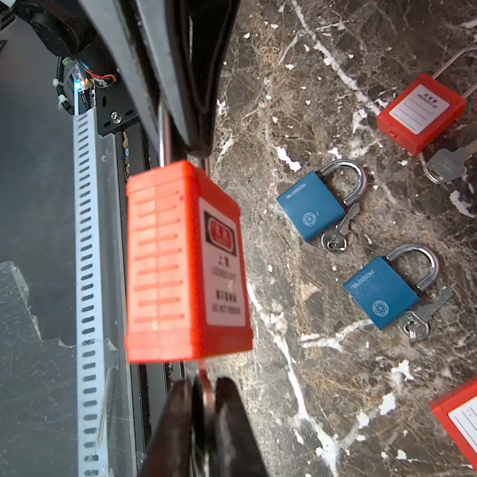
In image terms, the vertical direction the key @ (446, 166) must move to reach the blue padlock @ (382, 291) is down.
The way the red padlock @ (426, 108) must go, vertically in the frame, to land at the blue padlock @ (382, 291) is down.
